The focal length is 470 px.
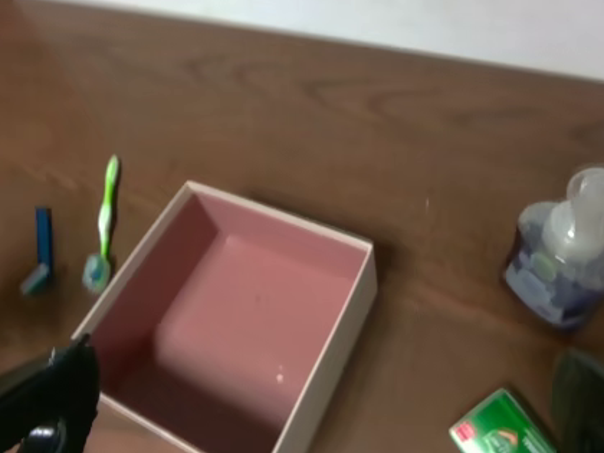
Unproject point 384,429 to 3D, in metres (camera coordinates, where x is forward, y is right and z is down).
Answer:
(0.384, 0.068, 0.166)

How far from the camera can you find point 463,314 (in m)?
0.421

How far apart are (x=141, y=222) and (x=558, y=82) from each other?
52.3 cm

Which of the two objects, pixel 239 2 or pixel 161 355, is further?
pixel 239 2

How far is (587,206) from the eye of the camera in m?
0.290

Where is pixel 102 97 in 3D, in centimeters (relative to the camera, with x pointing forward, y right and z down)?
(68.4, -29.0, -18.9)

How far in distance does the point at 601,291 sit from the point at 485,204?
170 mm

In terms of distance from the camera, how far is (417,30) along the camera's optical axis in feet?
1.916

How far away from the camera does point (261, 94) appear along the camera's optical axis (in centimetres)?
62.6

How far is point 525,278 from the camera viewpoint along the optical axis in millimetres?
376

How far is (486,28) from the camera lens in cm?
53.9

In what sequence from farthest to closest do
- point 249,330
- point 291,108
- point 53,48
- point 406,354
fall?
point 53,48
point 291,108
point 249,330
point 406,354

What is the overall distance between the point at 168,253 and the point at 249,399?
0.495ft

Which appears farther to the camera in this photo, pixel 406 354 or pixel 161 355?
pixel 161 355

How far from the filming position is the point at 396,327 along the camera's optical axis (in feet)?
1.401

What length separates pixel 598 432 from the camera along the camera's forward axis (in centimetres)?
7.8

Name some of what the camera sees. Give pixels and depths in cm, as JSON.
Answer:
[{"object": "green packet", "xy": [505, 433], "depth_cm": 34.1}]

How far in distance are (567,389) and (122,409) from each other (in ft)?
1.175
